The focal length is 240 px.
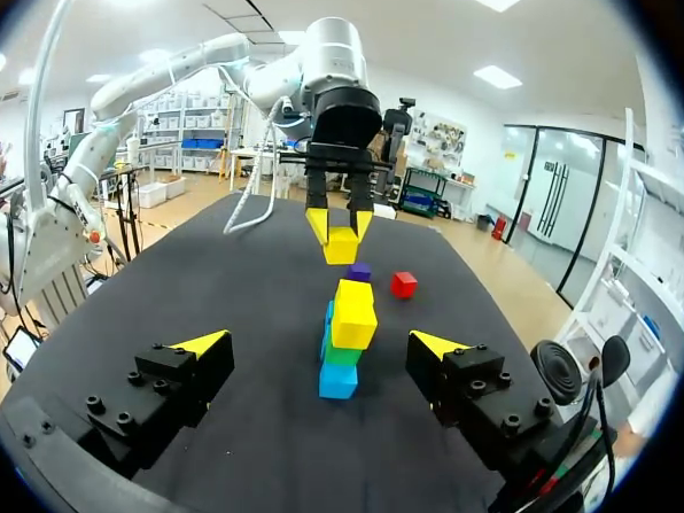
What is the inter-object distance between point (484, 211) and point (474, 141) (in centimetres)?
147.2

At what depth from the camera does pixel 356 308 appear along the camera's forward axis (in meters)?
0.198

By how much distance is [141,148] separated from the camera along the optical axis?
197.9cm

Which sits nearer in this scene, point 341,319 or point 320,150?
point 341,319

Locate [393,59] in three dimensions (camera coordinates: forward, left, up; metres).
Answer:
(3.076, -0.937, 3.366)

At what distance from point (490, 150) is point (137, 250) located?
5.544 metres

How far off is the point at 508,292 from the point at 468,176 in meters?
2.902

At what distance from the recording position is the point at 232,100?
3385mm

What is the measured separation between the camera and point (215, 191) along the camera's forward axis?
3.132m

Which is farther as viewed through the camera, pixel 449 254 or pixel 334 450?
pixel 449 254

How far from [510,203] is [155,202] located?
18.951ft

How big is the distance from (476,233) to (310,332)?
4.378 m

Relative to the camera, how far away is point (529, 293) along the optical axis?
221.4 centimetres

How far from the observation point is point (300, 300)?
12.94 inches

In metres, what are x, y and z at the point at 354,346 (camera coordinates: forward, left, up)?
(0.191, -0.010, -0.074)

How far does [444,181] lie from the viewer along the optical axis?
412.9 centimetres

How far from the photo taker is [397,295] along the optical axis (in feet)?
1.263

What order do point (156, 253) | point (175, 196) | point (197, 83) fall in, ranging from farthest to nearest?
point (197, 83) → point (175, 196) → point (156, 253)

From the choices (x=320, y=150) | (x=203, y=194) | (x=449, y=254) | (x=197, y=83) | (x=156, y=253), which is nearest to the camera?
(x=320, y=150)

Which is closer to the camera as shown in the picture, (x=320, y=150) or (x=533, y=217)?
(x=320, y=150)

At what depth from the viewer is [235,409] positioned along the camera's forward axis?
168mm

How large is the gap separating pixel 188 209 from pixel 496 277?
367.8 centimetres

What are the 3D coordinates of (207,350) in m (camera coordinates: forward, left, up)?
(0.076, 0.050, -0.036)
